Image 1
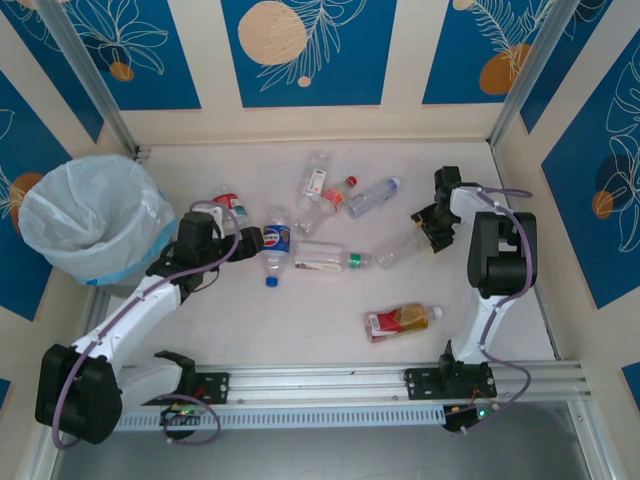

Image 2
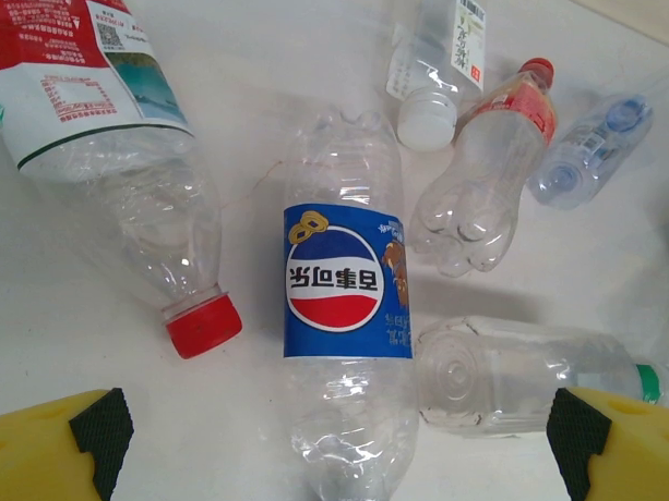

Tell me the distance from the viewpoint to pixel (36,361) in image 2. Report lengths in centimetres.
18.3 cm
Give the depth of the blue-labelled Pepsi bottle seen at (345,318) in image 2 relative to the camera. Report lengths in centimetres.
20.3 cm
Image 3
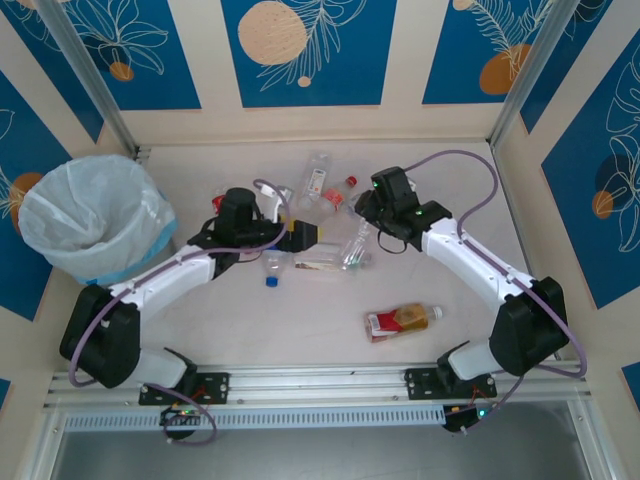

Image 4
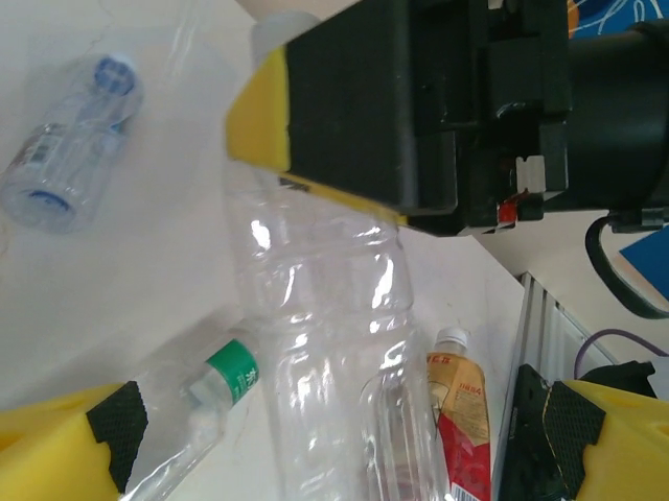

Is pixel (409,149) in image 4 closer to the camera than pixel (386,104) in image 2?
yes
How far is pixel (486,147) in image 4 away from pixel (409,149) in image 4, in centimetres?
2.8 cm
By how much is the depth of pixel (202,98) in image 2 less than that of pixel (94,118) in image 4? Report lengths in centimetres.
6.5 cm
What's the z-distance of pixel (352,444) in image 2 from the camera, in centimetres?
18.9 cm
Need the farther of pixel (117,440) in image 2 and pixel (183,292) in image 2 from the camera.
pixel (183,292) in image 2
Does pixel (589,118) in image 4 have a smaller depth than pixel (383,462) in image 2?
yes
